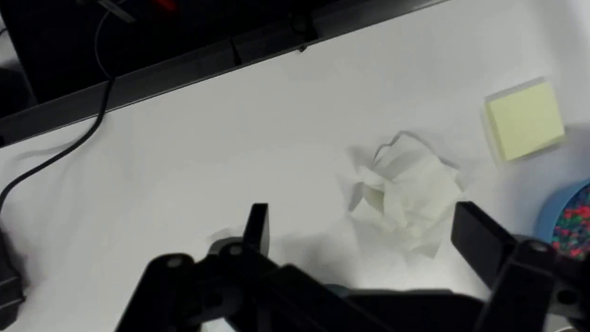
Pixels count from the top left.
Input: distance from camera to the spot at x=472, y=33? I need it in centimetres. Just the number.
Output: 41.7
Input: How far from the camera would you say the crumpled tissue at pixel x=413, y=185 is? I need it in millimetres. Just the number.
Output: 431
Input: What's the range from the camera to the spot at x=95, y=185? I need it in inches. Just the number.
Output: 17.8
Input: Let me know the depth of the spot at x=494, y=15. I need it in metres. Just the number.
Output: 0.414
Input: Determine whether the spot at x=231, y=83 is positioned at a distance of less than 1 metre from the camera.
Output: yes
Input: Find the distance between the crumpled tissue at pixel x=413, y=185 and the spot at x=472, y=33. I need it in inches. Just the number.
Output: 7.8
